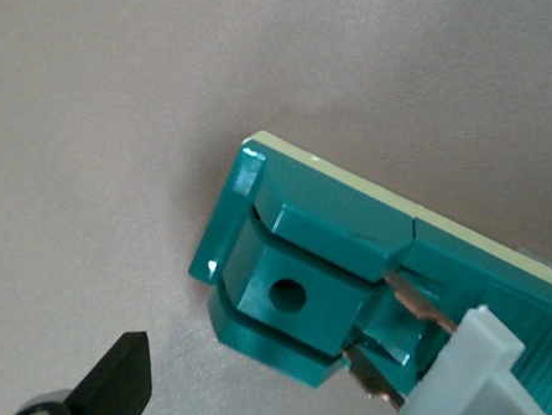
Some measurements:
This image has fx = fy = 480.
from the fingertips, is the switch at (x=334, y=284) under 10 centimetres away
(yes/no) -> yes
